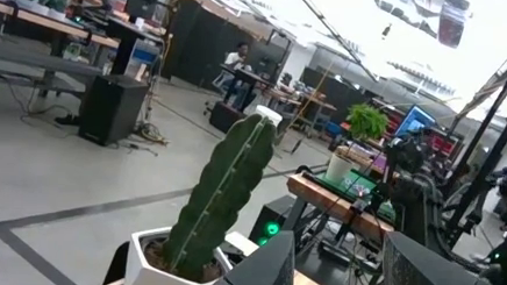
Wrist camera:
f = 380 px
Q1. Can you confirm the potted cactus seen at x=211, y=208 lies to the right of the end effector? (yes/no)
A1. no

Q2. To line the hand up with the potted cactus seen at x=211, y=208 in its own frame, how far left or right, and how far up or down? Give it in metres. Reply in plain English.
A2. To line the gripper up with the potted cactus seen at x=211, y=208 in its own frame, it should move 0.133 m to the left and 0.134 m down.

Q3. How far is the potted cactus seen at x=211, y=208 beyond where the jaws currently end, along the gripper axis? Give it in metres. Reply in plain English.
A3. To be level with the potted cactus seen at x=211, y=208, the gripper must still advance 0.331 m.

